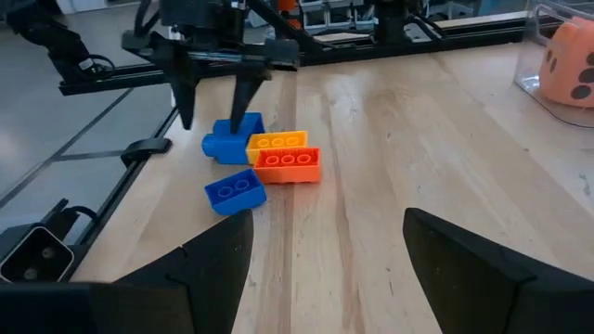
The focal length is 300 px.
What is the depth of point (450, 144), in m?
0.32
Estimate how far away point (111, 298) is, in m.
0.04
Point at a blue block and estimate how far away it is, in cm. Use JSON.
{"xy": [236, 194], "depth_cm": 27.7}
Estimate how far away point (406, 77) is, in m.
0.47
